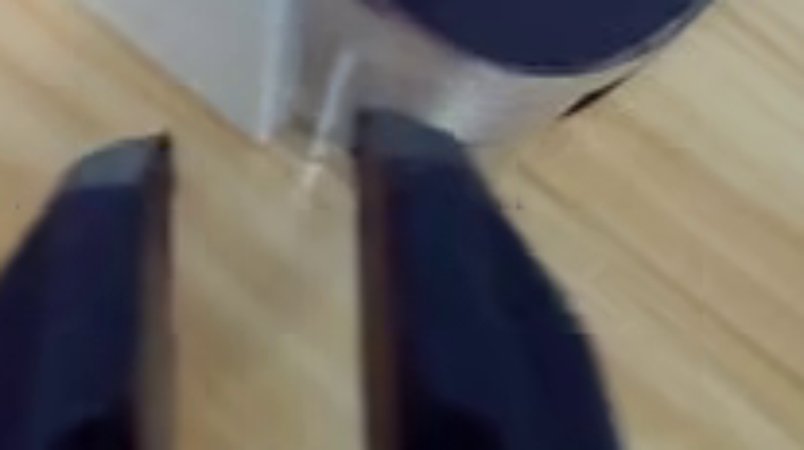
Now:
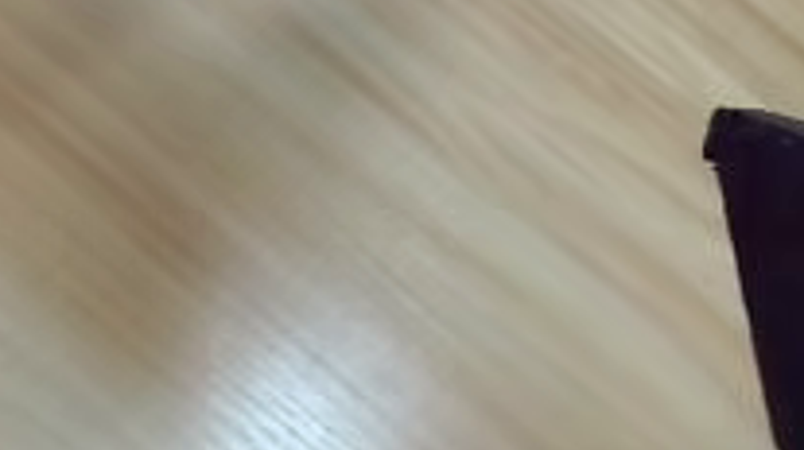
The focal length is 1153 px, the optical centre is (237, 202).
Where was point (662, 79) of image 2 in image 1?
[687, 408]
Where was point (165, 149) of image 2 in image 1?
out of view
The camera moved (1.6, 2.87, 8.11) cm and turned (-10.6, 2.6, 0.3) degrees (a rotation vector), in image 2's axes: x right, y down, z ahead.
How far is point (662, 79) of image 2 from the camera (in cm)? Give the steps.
Match in image 1: (687, 408)
Lens distortion: small
Corrected for the turn = (687, 408) rotated by (10.6, -2.6, -0.3) degrees = (622, 189)
Parallax in y = 189 - 79 = 110 px
Pixels from centre = 189 - 202 = -13 px
Depth = (focal length × move down - pixels from centre × move ahead) / parallax = (1153 × 2.87 - (-13) × 8.11) / 110 = (3309.11 - (-105.43)) / 110 = 3414.54 / 110 = 31.0 cm
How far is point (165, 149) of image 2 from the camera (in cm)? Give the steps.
Match in image 1: out of view, so can't triangulate
Depth by eye ≈ 30.4 cm
